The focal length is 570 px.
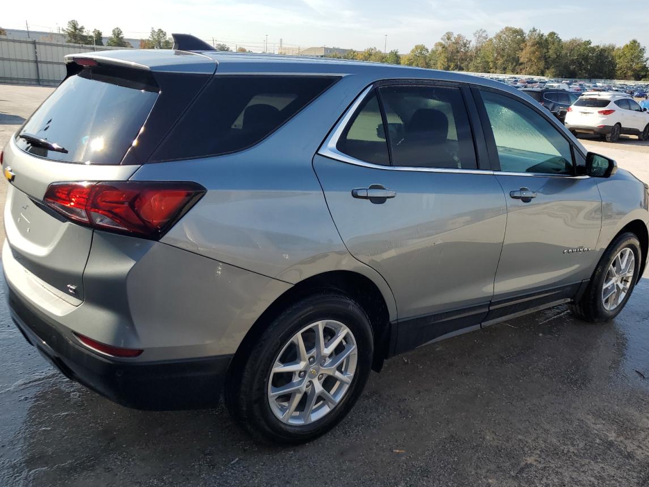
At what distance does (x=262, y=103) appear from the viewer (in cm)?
252

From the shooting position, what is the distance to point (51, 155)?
2476 millimetres

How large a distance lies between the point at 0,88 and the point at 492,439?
109ft

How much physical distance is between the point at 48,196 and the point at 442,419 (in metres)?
2.28

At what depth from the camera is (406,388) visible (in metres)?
3.49

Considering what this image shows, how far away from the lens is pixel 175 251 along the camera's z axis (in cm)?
219

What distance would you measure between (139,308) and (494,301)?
2.24 m

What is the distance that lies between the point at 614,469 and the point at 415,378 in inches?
46.8

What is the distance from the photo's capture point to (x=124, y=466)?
8.60 feet

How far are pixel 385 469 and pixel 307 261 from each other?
1077 mm

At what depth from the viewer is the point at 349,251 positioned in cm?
265

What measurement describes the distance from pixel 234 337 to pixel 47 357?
2.85 feet

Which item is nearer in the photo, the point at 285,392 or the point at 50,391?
the point at 285,392

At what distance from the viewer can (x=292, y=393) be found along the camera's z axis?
272 cm

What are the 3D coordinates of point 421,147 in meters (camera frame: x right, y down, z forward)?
(0.53, -0.52, 3.12)

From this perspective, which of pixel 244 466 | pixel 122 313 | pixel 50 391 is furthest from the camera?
pixel 50 391

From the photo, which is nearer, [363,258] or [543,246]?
[363,258]

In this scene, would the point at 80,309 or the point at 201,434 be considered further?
the point at 201,434

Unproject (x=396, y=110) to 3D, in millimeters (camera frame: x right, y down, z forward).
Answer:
(383, -706, 3042)

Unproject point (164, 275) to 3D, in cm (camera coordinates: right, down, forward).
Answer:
(-61, 12, 219)

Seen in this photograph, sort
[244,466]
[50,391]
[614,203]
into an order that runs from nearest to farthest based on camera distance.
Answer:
[244,466], [50,391], [614,203]

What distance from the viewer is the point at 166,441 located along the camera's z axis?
9.27ft

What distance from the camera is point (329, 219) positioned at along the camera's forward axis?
257cm
